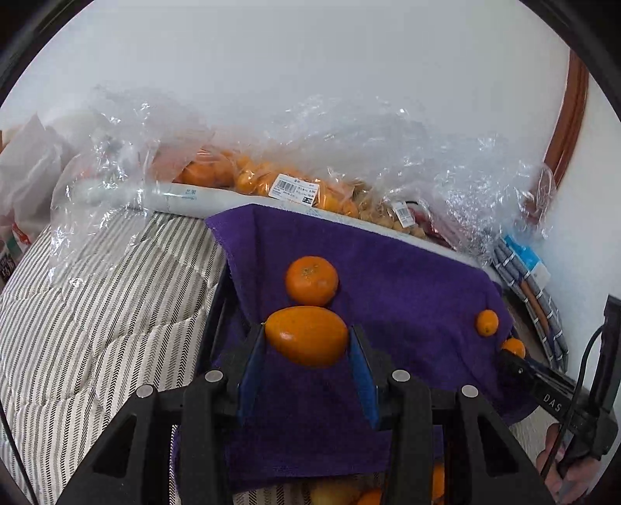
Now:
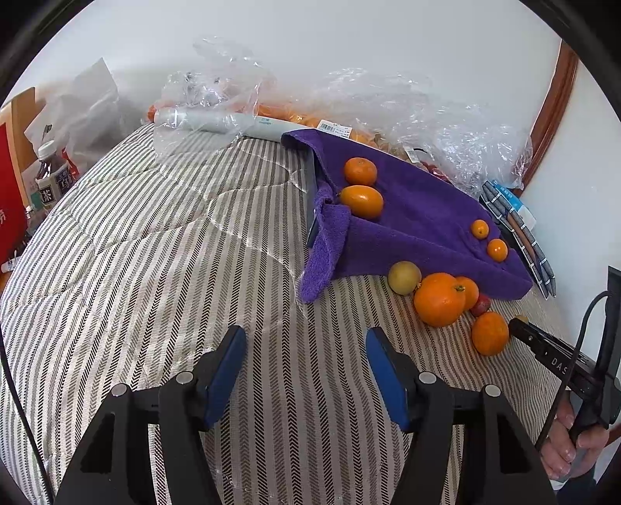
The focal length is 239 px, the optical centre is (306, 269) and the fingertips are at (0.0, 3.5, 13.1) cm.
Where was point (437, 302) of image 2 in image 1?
out of view
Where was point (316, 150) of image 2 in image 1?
[231, 262]
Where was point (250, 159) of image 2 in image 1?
[161, 264]
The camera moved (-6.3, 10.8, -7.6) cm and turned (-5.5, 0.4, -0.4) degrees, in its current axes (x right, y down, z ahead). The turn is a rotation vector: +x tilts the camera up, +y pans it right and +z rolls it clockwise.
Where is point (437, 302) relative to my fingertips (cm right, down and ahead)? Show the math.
Same point in image 1: out of view, so can't triangulate
Depth ≈ 14.9 cm
Right of the camera ≈ 9.2 cm
Down from the camera ≈ 2.3 cm
Offset = (right, down, depth) − fingertips = (9.2, 2.3, 14.9) − (0.0, 3.5, 13.1) = (9.2, -1.2, 1.8) cm
Between the fingers? no
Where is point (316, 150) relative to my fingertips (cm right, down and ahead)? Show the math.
Same point in image 1: (231, 262)
Lens distortion: too large to triangulate
Depth ≈ 23.5 cm
Right of the camera ≈ 1.1 cm
Down from the camera ≈ -12.8 cm
Offset = (right, down, depth) − fingertips = (1.1, -12.8, 23.5) − (0.0, 3.5, 13.1) = (1.1, -16.3, 10.4) cm
Between the fingers? no
